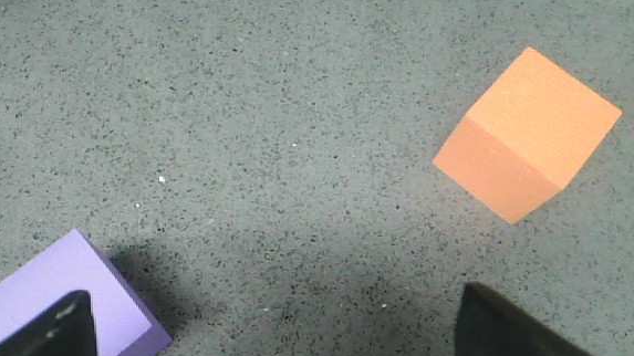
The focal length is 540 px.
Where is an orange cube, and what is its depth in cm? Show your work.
Location: (537, 125)
Endpoints: (479, 198), (572, 76)
Size in the image = sqrt((572 - 479)^2 + (198 - 76)^2) = 153 px
Actual size ≈ 8.3 cm
Distance = focal length * actual size / size in the image = 540 * 8.3 / 153 = 29.3 cm
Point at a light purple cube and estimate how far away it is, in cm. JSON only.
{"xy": [131, 336], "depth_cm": 23.7}
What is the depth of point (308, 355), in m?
0.29
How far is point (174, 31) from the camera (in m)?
0.37
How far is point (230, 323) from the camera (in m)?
0.30
